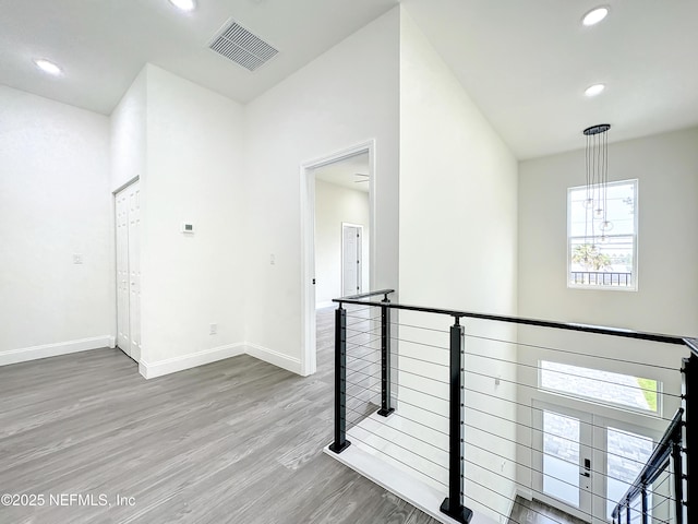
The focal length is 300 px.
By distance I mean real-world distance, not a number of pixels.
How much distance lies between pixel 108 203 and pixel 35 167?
2.56 ft

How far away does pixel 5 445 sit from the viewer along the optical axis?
1997 millimetres

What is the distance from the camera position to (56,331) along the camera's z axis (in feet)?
12.4

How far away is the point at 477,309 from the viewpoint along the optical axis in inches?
162

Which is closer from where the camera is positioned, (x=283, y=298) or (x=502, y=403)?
(x=283, y=298)

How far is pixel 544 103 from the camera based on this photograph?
3.79 metres

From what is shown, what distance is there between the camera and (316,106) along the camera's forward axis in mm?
2975

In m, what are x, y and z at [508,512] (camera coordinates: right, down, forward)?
(2.57, 4.02, 4.78)

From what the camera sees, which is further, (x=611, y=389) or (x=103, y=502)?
(x=611, y=389)

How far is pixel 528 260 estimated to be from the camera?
5.92 meters

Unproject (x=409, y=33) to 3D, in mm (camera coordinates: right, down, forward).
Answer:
(505, -1905, 2482)

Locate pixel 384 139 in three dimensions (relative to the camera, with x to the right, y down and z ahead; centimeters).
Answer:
(29, -101, 244)

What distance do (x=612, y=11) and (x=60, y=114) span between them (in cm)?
595

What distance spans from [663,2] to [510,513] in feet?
21.7

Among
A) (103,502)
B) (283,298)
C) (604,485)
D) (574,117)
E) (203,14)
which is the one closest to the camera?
(103,502)

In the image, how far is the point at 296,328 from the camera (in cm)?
316

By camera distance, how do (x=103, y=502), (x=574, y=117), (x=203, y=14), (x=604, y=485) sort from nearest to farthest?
(x=103, y=502), (x=203, y=14), (x=574, y=117), (x=604, y=485)

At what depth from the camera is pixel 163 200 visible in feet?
10.2

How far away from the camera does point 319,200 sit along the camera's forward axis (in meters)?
7.10

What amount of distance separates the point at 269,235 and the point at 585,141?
5.39 m

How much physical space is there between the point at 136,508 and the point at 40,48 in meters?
3.99

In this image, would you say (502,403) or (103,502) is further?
(502,403)

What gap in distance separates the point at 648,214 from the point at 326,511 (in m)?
6.16
